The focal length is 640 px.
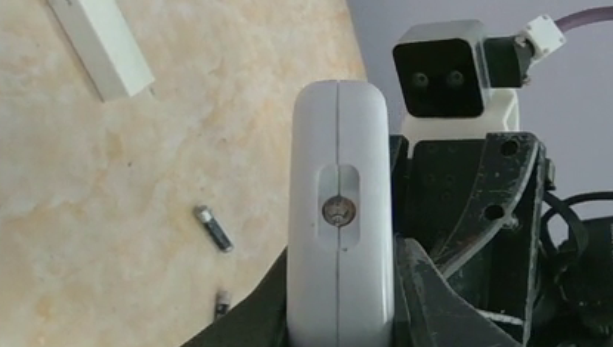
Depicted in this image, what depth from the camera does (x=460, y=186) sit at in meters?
0.28

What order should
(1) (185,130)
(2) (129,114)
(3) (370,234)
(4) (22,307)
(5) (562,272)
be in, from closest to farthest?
(3) (370,234)
(5) (562,272)
(4) (22,307)
(2) (129,114)
(1) (185,130)

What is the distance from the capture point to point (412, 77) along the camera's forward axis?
306 millimetres

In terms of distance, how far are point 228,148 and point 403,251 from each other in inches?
15.85

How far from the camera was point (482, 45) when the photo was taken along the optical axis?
0.949 feet

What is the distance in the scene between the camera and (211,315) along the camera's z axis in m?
0.48

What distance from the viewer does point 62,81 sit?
40.1 centimetres

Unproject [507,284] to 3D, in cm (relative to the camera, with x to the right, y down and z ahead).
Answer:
(8.1, 4.4, 25.1)

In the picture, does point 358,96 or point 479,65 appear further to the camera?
point 479,65

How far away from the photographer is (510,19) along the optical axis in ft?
2.45

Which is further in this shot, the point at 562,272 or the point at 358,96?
the point at 562,272

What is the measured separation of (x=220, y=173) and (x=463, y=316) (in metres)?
0.43

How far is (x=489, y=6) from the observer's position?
75.2 centimetres

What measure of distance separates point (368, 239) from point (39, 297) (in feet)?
1.02

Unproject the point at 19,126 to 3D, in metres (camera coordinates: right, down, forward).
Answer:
(-0.160, -0.027, 0.371)

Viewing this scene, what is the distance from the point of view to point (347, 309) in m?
0.10

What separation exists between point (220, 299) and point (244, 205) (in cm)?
8.4

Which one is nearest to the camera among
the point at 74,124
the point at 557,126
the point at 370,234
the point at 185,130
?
the point at 370,234

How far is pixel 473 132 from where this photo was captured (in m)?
0.30

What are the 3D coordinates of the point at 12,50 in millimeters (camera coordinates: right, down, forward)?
(-166, -70, 374)

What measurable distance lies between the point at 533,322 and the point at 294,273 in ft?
0.87

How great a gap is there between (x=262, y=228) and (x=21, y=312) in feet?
0.77

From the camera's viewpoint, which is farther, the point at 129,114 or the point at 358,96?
the point at 129,114
